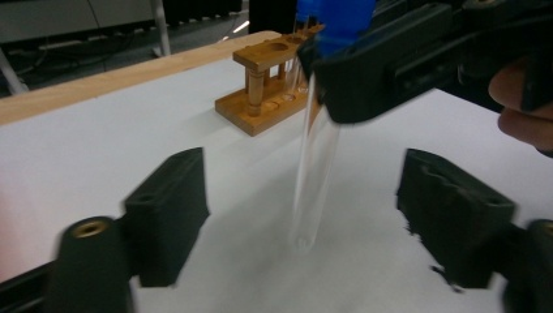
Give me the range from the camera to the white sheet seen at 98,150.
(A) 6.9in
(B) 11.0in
B
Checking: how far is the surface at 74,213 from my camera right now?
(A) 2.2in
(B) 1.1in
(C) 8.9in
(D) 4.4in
C
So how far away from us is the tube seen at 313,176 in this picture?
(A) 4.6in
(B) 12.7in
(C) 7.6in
A
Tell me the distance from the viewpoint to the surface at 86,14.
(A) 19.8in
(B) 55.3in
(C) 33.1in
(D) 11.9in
B
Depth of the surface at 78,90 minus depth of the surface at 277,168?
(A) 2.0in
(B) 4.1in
B
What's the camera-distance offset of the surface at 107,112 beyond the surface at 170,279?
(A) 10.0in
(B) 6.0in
A
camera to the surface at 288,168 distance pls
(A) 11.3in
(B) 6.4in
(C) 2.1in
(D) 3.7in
A
